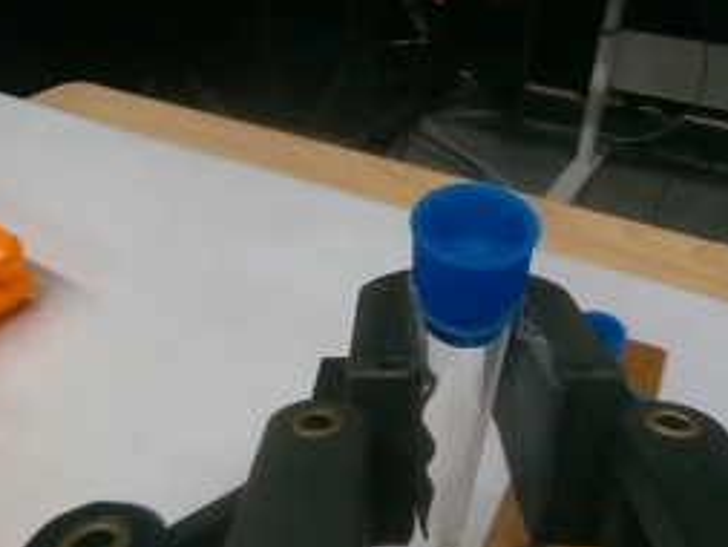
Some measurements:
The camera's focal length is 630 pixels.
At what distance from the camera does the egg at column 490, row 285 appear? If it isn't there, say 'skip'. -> skip
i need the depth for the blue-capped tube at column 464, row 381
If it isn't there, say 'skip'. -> 0.079m, roughly.
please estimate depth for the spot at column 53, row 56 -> Estimated at 1.331m.
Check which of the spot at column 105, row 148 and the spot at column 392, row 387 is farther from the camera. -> The spot at column 105, row 148, by depth.
